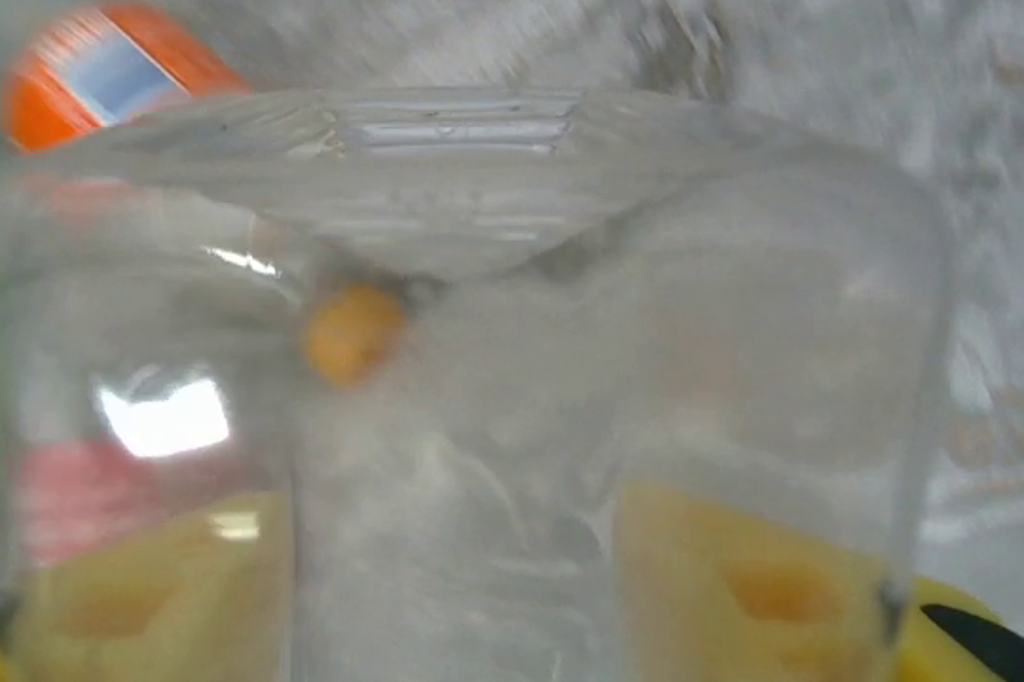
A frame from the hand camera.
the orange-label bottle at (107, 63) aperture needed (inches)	2.3
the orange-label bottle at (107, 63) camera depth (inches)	8.5
